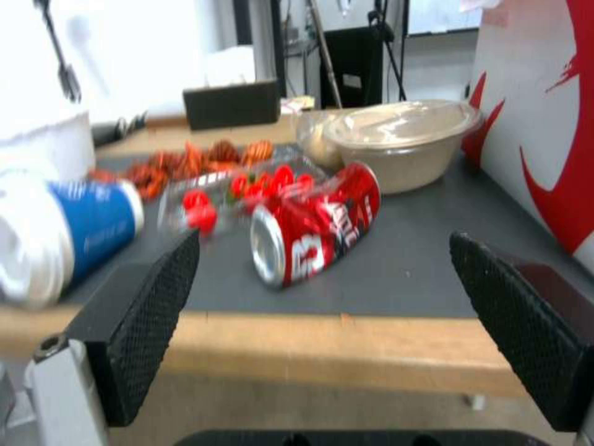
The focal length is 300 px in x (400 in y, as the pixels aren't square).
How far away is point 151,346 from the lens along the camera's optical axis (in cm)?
8.8

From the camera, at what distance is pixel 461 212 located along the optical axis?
0.33 metres

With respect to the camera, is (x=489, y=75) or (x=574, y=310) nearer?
(x=574, y=310)

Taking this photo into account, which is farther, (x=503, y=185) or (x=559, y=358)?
(x=503, y=185)

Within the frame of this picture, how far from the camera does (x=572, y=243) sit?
27.5 centimetres

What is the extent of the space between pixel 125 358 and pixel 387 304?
0.689 feet

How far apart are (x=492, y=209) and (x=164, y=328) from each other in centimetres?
36.0

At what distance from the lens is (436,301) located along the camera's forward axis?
24.3 cm

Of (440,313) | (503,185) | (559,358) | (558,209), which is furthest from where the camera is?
(503,185)

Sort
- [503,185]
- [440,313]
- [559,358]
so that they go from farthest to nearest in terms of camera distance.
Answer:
[503,185] > [440,313] > [559,358]

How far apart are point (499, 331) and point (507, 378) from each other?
13.7cm

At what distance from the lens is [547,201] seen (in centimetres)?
30.4

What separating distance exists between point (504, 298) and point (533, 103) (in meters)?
0.33

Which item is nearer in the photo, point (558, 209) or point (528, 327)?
point (528, 327)

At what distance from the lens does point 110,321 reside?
0.07m

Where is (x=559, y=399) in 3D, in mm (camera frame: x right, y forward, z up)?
(63, 72, -32)

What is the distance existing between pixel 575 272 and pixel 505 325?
0.807 feet

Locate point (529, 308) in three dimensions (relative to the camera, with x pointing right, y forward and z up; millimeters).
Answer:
(63, 81, -17)

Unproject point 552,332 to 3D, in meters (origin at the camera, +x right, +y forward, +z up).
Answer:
(0.063, 0.073, -0.020)

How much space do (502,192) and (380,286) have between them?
0.727ft

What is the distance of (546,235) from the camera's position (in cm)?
30.5

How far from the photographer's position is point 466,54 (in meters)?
2.45

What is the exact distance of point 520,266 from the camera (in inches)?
3.52
